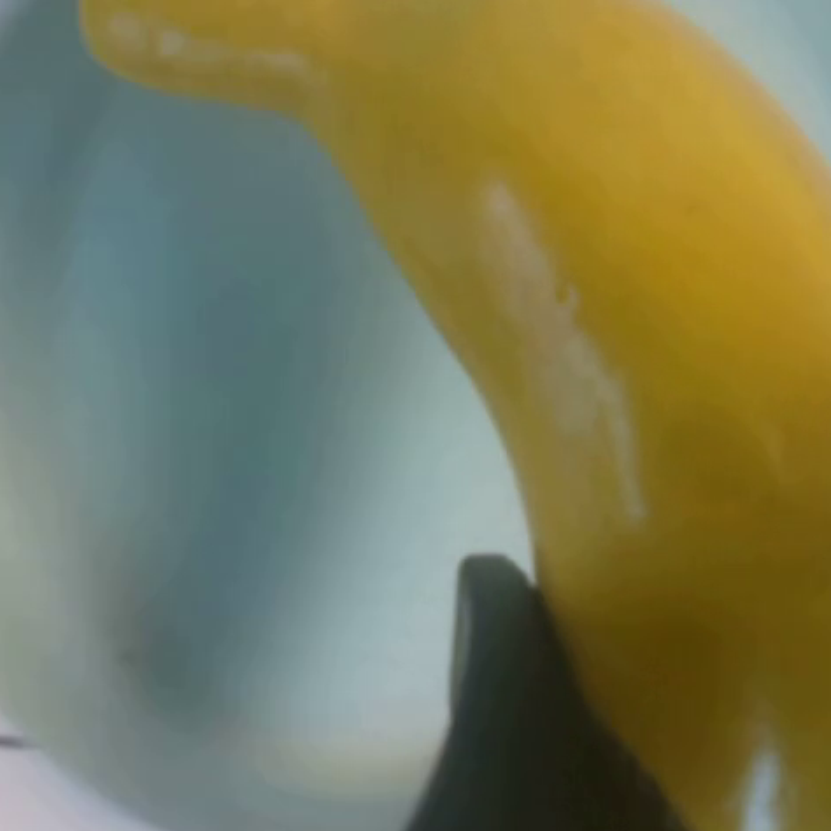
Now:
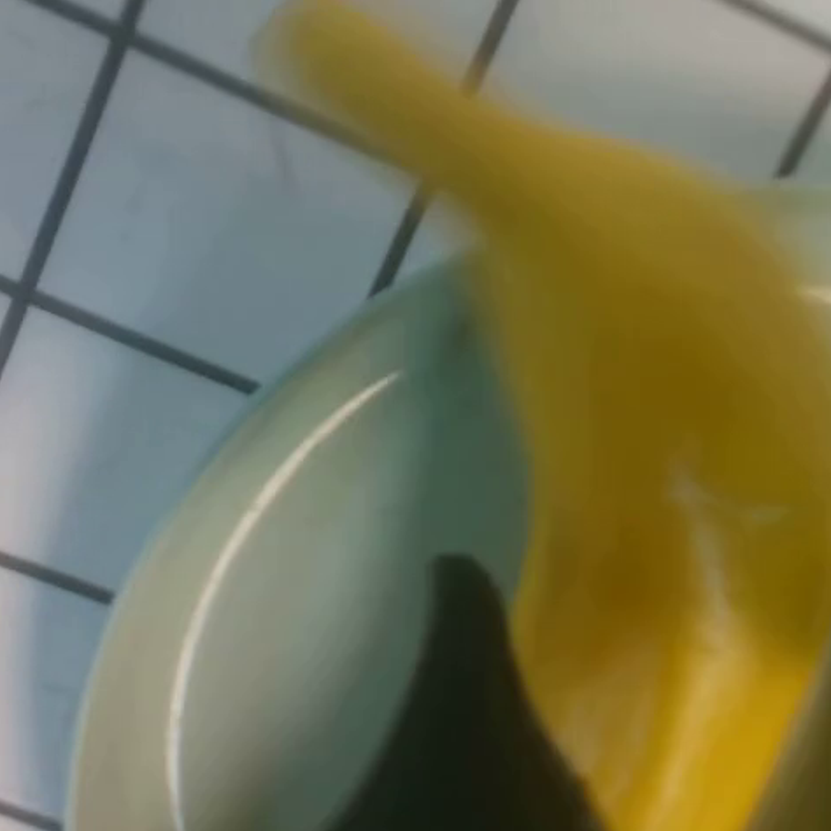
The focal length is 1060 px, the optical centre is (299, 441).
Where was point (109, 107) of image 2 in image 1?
out of view
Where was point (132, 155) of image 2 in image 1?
out of view
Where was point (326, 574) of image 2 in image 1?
[55, 276]
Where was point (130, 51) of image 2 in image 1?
out of view
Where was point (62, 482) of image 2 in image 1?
out of view
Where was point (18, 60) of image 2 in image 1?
out of view
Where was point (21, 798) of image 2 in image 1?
out of view
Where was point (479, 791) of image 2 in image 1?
on the gripper
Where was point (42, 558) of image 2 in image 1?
out of view
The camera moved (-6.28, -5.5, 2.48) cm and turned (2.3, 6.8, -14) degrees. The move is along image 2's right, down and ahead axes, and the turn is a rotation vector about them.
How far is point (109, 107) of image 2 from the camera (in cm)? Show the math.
Same point in image 1: out of view, so can't triangulate
Estimated depth ≈ 15.3 cm
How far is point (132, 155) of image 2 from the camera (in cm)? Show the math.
Same point in image 1: out of view, so can't triangulate
Estimated depth ≈ 15.4 cm
